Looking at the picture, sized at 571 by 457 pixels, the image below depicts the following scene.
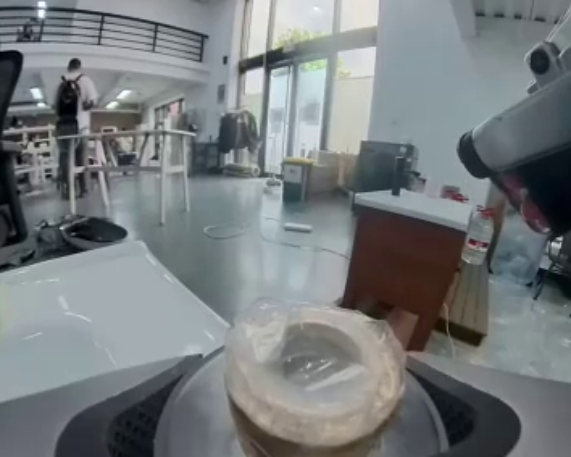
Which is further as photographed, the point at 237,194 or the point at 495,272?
the point at 237,194

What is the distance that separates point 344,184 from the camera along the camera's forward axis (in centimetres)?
376.6

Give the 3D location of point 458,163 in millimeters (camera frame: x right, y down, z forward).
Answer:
(2075, -791, 2494)

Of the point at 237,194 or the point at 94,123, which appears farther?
the point at 94,123

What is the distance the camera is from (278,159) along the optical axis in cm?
483.2

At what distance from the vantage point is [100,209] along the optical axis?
2.195m

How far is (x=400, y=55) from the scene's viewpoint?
8.627ft

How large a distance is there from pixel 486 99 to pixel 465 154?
3.325m

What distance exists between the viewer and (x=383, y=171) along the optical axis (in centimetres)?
248.6

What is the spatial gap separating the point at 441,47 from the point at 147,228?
148.41 inches

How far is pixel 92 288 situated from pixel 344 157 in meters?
3.830

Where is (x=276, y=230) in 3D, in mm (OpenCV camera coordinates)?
(-74, 13, 1993)

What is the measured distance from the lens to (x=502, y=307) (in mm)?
1470

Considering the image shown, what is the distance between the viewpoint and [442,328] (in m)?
1.265

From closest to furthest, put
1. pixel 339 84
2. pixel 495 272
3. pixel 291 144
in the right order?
pixel 495 272 < pixel 339 84 < pixel 291 144

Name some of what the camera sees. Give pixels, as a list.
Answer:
- tape roll (313, 386)

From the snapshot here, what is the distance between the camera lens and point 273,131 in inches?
188.78

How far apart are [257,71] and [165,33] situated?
2.486m
